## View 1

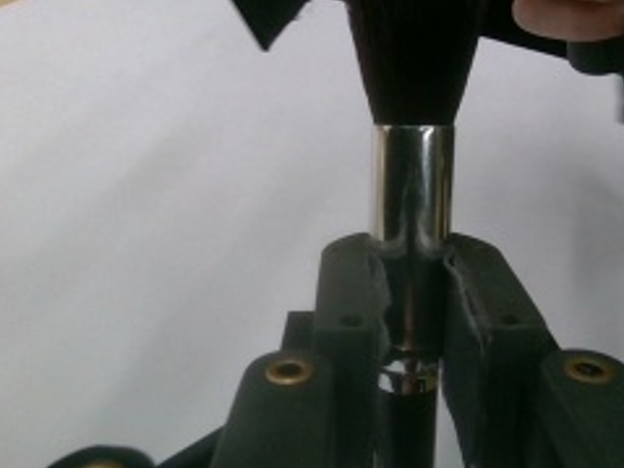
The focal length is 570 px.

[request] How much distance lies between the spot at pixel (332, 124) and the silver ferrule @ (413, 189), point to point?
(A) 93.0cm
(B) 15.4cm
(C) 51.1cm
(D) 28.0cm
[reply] D
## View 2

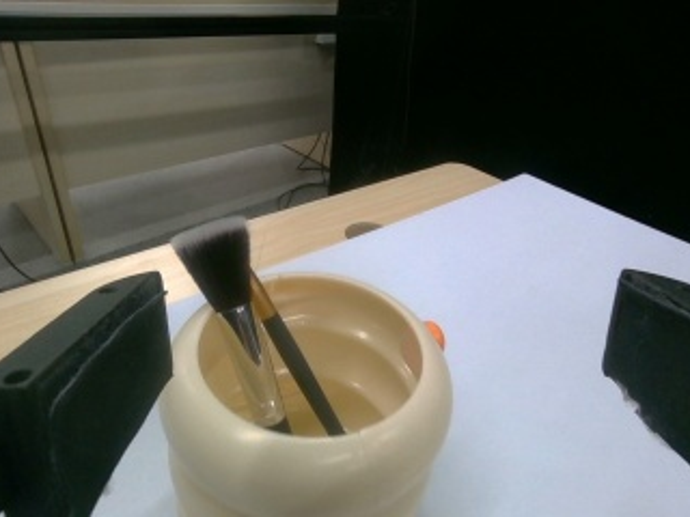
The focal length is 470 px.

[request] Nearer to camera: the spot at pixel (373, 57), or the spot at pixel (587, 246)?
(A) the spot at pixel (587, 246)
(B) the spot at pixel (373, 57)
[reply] A
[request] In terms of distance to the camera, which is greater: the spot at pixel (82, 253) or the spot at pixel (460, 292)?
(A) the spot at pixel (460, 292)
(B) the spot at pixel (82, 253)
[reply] B
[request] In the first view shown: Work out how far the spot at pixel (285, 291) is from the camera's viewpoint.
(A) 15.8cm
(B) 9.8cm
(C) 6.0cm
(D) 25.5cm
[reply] D
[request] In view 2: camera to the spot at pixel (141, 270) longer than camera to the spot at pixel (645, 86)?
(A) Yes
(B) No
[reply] B
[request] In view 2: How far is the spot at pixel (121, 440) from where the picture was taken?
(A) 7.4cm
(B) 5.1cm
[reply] A
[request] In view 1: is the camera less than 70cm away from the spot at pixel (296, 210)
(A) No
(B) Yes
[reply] B
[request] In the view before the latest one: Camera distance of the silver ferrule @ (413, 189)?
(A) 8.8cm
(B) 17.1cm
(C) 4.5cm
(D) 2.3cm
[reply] A
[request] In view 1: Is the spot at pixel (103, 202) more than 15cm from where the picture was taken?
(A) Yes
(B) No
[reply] A
